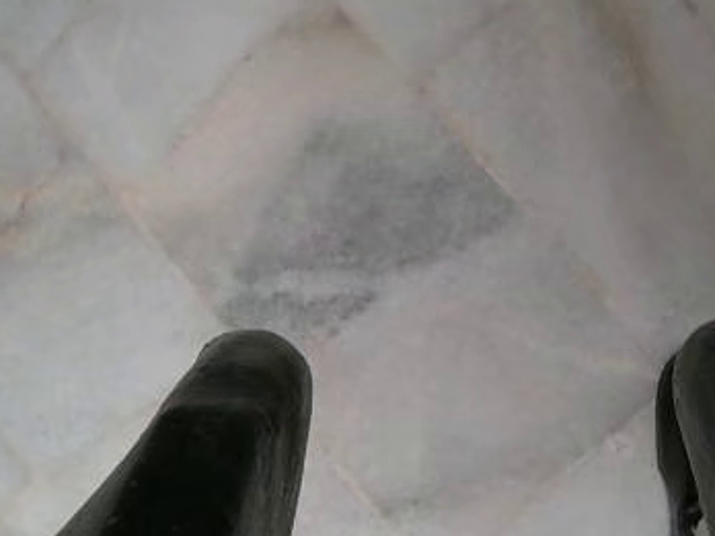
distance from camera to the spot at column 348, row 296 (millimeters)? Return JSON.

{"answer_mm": 674}

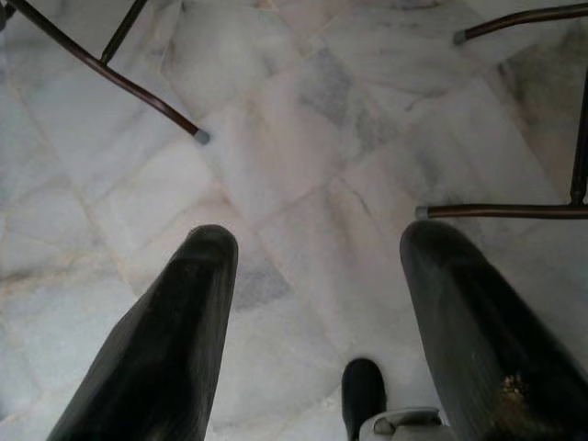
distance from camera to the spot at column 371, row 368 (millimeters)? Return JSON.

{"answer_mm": 620}

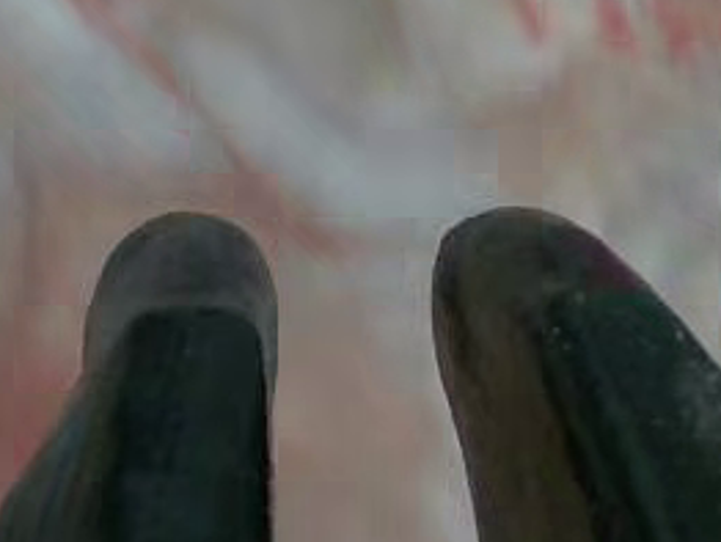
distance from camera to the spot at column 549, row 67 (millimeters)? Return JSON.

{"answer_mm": 255}

